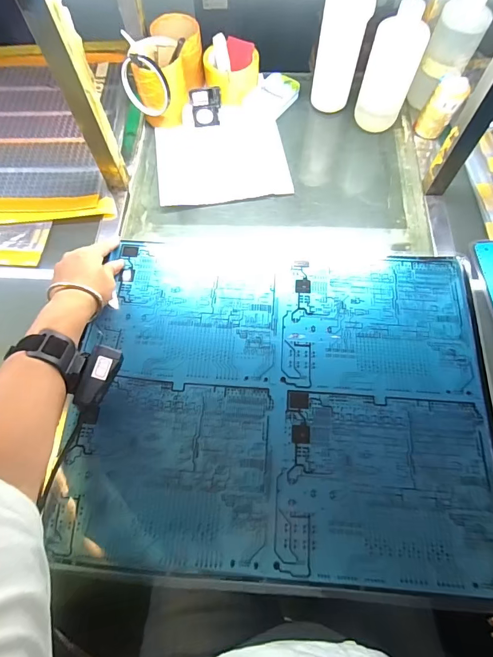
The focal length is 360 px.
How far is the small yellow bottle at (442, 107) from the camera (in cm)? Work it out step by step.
Endpoints: (463, 76), (420, 138)
True size ≈ 12.4 cm
Size in the image = √((463 − 420)² + (138 − 76)²) = 75 px
Distance = focal length × true size / size in the image = 360 × 12.4 / 75 = 59.5 cm
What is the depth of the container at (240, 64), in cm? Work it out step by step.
Endpoints: (230, 36), (230, 105)
True size ≈ 12.2 cm
Size in the image = 105 − 36 = 69 px
Distance = focal length × true size / size in the image = 360 × 12.2 / 69 = 63.7 cm
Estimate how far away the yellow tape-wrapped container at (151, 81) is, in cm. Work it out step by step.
Endpoints: (153, 41), (160, 127)
True size ≈ 14.3 cm
Size in the image = √((160 − 153)² + (127 − 41)²) = 86 px
Distance = focal length × true size / size in the image = 360 × 14.3 / 86 = 59.9 cm
